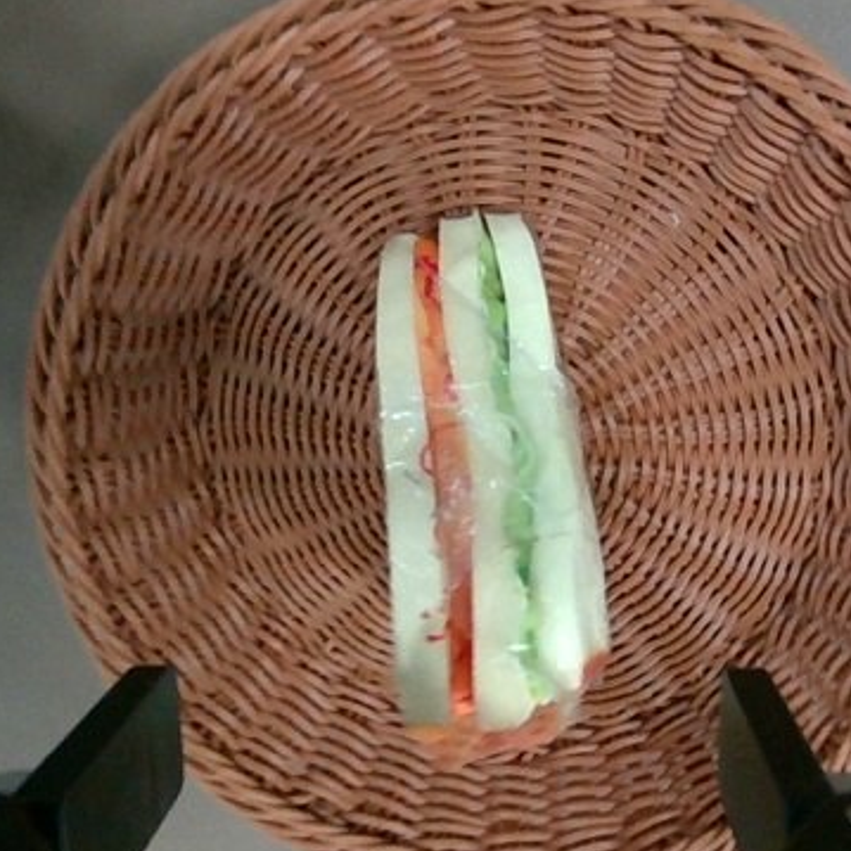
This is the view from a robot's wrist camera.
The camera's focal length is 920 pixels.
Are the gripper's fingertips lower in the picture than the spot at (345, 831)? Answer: No.
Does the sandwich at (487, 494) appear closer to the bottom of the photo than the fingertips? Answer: No.
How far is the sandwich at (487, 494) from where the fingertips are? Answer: Approx. 2.7 in.
